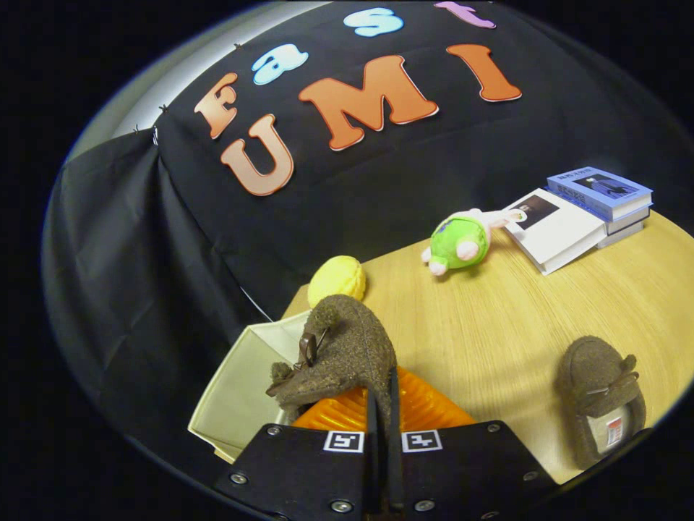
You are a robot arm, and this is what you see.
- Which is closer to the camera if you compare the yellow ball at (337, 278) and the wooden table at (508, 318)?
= wooden table
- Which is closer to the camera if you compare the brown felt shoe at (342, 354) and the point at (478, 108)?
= brown felt shoe at (342, 354)
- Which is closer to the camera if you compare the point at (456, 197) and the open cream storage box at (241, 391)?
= open cream storage box at (241, 391)
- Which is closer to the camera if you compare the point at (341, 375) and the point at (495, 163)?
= point at (341, 375)
